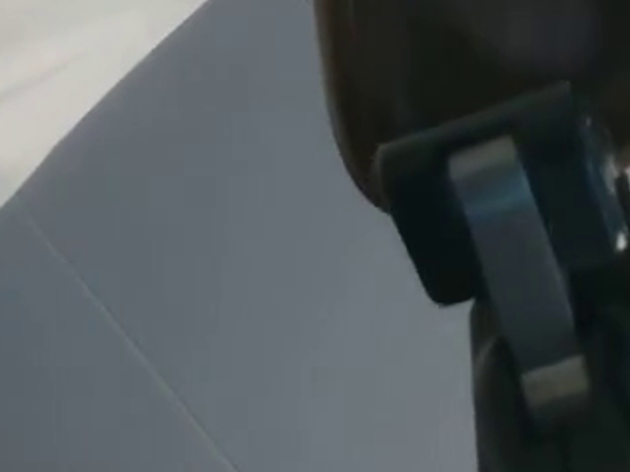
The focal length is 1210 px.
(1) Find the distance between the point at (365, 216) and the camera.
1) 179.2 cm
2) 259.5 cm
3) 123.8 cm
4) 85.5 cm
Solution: 3
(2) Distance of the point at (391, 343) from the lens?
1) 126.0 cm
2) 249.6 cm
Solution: 1
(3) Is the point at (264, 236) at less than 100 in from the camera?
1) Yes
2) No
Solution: 1
